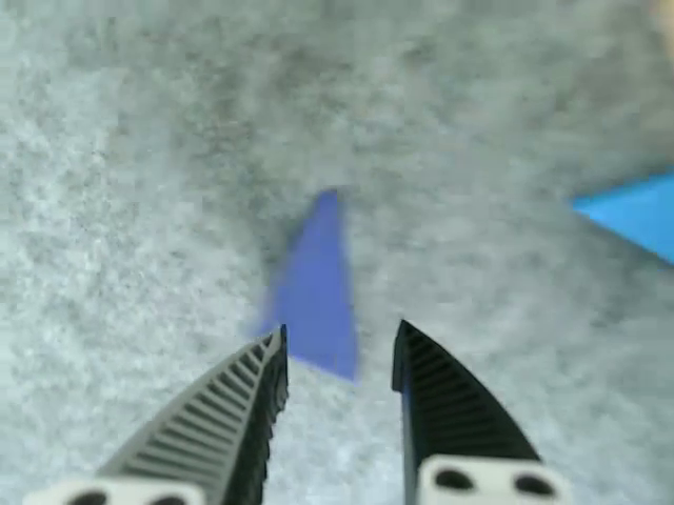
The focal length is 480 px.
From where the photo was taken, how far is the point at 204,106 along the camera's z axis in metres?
0.15

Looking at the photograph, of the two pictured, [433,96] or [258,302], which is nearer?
[433,96]

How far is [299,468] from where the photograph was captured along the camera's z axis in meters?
0.20

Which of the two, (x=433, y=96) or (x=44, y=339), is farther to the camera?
(x=44, y=339)

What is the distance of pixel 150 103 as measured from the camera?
14.7 cm

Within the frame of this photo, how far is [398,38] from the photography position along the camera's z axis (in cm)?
13.7

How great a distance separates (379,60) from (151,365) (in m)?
0.13

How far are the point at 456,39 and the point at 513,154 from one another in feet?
0.13

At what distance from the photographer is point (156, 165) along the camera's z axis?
0.15 metres

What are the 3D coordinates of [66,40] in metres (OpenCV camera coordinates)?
(-0.075, -0.061, 0.140)

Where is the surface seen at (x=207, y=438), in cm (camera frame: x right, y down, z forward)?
(-2.1, 3.3, 8.4)

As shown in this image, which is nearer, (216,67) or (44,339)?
(216,67)

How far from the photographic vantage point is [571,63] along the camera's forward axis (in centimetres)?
13.8

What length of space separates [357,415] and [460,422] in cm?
10.5

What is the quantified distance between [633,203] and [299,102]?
0.344 ft

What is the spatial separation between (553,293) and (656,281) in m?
0.03

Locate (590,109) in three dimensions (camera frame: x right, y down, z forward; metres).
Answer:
(0.079, -0.042, 0.144)

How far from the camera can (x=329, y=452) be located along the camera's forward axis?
19.4 centimetres

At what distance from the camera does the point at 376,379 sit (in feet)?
0.58

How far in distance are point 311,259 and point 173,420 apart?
82mm

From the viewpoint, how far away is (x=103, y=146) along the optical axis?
0.15m
